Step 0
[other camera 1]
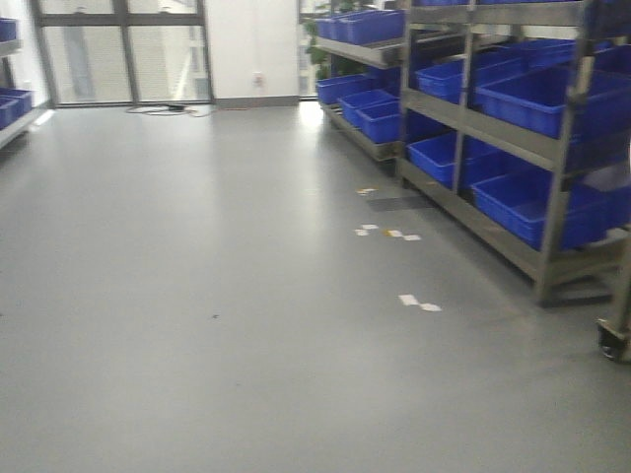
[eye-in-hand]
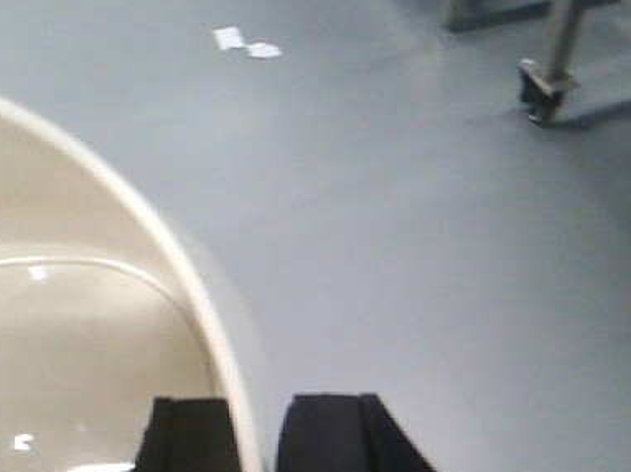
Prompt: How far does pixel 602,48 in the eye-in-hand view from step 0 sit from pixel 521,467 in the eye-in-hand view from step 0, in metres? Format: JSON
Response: {"answer_m": 0.93}

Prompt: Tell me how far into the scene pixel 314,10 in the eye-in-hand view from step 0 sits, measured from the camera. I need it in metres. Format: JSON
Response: {"answer_m": 1.79}

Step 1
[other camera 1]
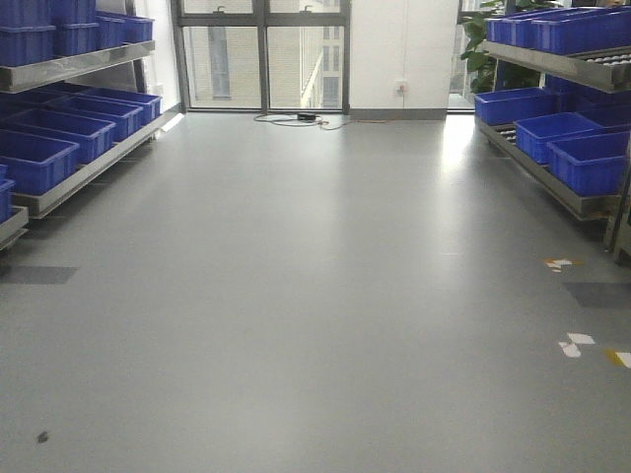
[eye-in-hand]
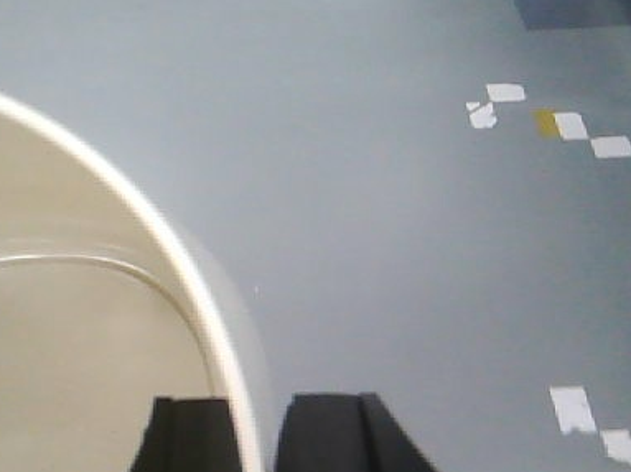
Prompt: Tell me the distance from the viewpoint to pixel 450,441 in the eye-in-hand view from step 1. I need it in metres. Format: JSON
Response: {"answer_m": 1.13}

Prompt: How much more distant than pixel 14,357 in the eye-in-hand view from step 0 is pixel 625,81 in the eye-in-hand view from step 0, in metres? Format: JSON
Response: {"answer_m": 1.42}

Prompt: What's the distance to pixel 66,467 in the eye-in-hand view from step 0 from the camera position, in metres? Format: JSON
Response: {"answer_m": 0.21}

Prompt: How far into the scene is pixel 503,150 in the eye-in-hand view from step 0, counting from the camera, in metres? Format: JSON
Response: {"answer_m": 1.54}

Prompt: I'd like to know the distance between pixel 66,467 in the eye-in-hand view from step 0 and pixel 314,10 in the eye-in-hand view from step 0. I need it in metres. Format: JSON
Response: {"answer_m": 1.68}

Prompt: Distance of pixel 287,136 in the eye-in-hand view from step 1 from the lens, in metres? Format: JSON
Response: {"answer_m": 1.54}

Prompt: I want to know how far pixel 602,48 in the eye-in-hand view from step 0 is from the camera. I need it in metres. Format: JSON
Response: {"answer_m": 1.69}

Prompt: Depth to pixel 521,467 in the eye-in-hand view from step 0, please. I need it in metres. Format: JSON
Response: {"answer_m": 1.14}

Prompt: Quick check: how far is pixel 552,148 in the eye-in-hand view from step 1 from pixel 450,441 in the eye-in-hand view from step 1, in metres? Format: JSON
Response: {"answer_m": 0.63}

